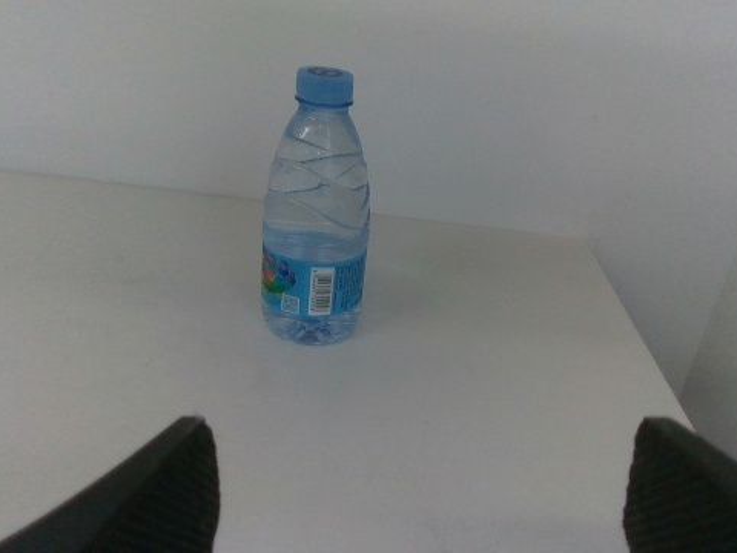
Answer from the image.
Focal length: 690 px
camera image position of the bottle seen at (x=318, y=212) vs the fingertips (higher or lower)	higher
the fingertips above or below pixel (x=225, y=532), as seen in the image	above
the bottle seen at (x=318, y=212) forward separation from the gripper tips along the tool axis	0.303m
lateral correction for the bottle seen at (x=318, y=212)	left
